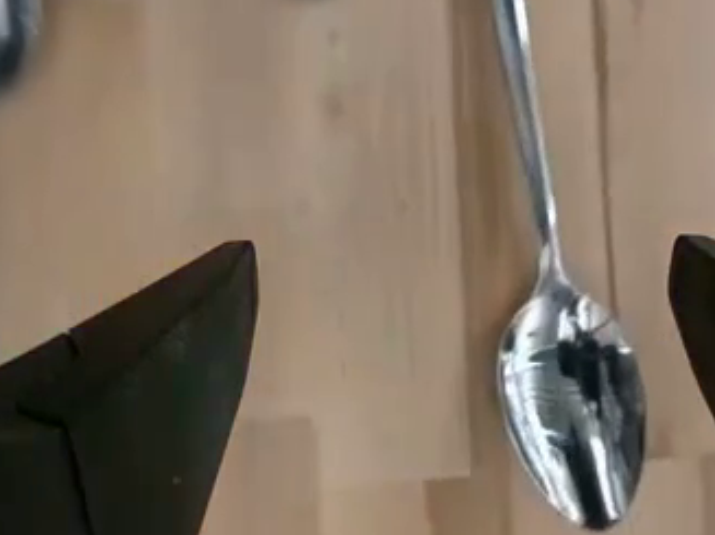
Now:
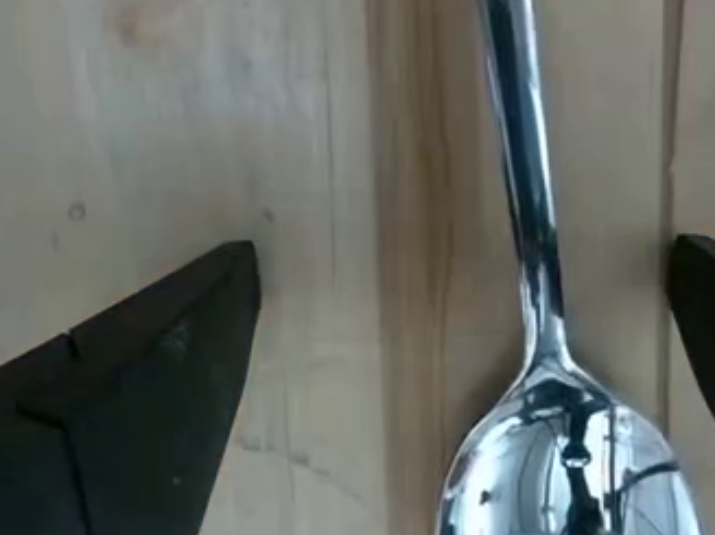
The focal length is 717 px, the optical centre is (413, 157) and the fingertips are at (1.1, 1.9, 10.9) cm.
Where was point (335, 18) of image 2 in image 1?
[437, 105]
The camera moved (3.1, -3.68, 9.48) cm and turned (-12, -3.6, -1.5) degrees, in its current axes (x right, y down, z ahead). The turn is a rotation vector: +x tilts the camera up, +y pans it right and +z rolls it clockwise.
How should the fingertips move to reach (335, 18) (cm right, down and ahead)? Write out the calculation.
In image 1: (437, 105)
Lens distortion: small
Corrected for the turn = (437, 105) rotated by (12, 3.6, 1.5) degrees = (488, -50)
Shift in x = 488 - 335 = 153 px
Pixels from centre = 488 - 413 = 75 px
Depth = (focal length * move right - pixels from centre * move ahead) / shift = (717 * 3.1 - 75 * 9.48) / 153 = (2222.7 - 711) / 153 = 1511.7 / 153 = 9.9 cm
Right of the camera = (x - centre x) * depth / focal length = (335 - 413) * 9.9 / 717 = -1.1 cm
Down from the camera = (y - centre y) * depth / focal length = (18 - 157) * 9.9 / 717 = -1.9 cm
Offset = (right, down, depth) - fingertips = (-1.1, -1.9, 9.9) - (1.1, 1.9, 10.9) = (-2.2, -3.8, -1.0) cm
Is that point where the fingertips would close? no
